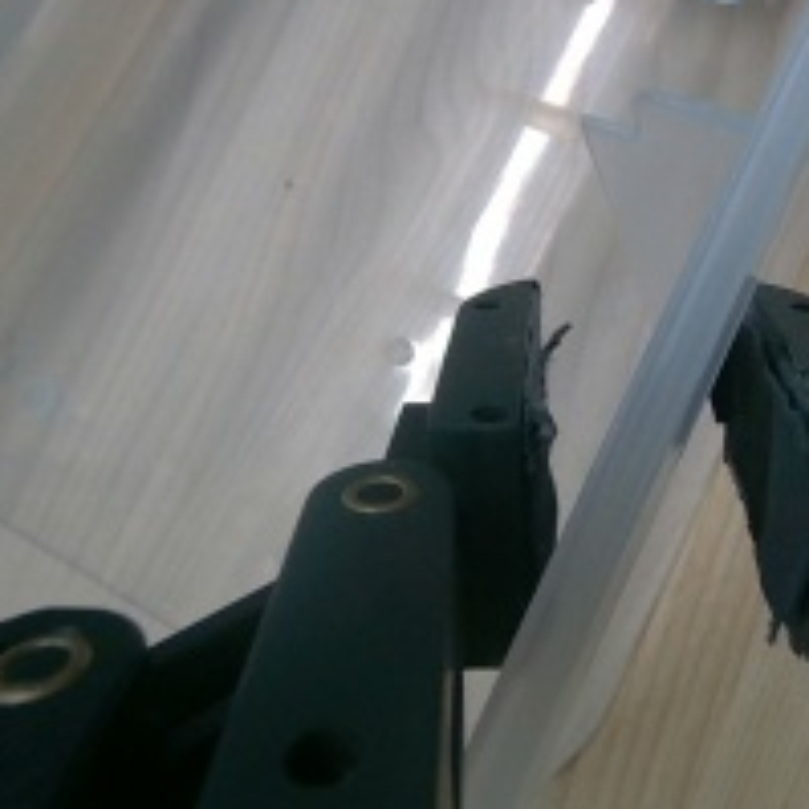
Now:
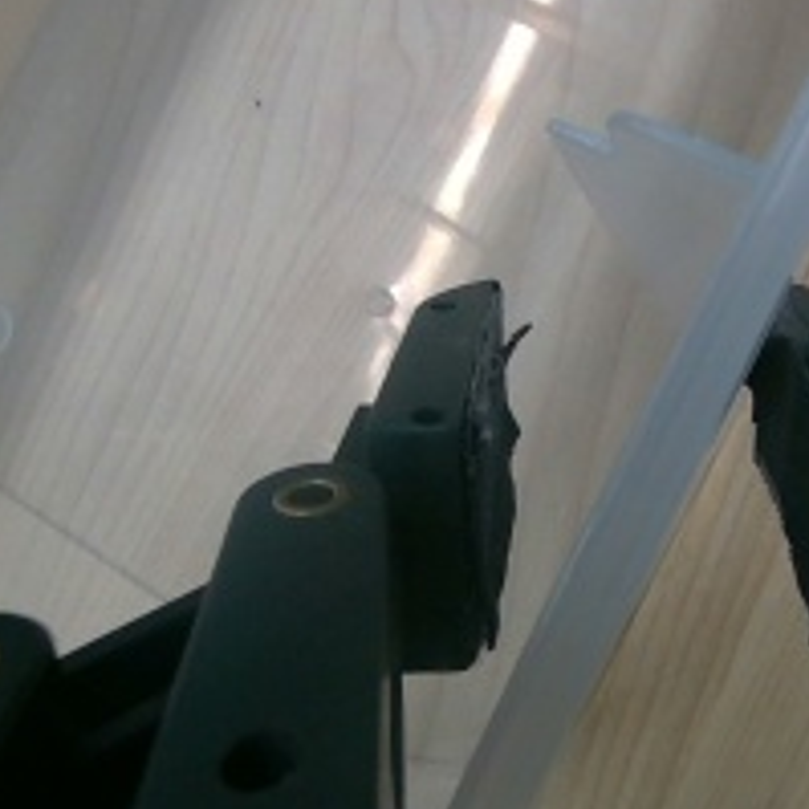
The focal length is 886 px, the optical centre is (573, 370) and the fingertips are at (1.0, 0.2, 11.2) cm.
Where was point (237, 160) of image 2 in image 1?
[274, 231]
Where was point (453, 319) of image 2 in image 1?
[498, 318]
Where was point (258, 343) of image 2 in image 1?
[290, 392]
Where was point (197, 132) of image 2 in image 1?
[237, 209]
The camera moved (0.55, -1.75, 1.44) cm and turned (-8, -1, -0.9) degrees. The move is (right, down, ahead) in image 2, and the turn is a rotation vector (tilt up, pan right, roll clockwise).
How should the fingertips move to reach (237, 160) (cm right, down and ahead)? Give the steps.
In image 1: (274, 231)
Lens distortion: small
With the camera's turn undone = (274, 231) rotated by (8, 1, 0.9) degrees = (285, 97)
Parallax in y = 97 - 160 = -63 px
Pixels from centre = 97 - 370 = -273 px
Depth = (focal length · move down - pixels from centre · move ahead) / parallax = (886 · (-1.75) - (-273) · 1.44) / (-63) = (-1550.5 - (-393.12)) / (-63) = -1157.38 / (-63) = 18.4 cm
Right of the camera = (x - centre x) · depth / focal length = (237 - 573) · 18.4 / 886 = -7.0 cm
Down from the camera = (y - centre y) · depth / focal length = (160 - 370) · 18.4 / 886 = -4.4 cm
From the fingertips = (right, down, depth) - fingertips = (-7.0, -4.4, 18.4) - (1.0, 0.2, 11.2) = (-8.0, -4.6, 7.2) cm
Would the fingertips close on that exact spot? no
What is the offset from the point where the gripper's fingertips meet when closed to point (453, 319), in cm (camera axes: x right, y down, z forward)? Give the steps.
In image 1: (498, 318)
Lens distortion: small
With the camera's turn undone = (498, 318) rotated by (8, 1, 0.9) degrees = (514, 191)
Parallax in y = 191 - 319 = -128 px
Pixels from centre = 191 - 370 = -179 px
Depth = (focal length · move down - pixels from centre · move ahead) / parallax = (886 · (-1.75) - (-179) · 1.44) / (-128) = (-1550.5 - (-257.76)) / (-128) = -1292.74 / (-128) = 10.1 cm
Right of the camera = (x - centre x) · depth / focal length = (453 - 573) · 10.1 / 886 = -1.4 cm
Down from the camera = (y - centre y) · depth / focal length = (319 - 370) · 10.1 / 886 = -0.6 cm
From the fingertips = (right, down, depth) - fingertips = (-1.4, -0.6, 10.1) - (1.0, 0.2, 11.2) = (-2.4, -0.8, -1.1) cm
Would the fingertips close on that exact spot? maybe
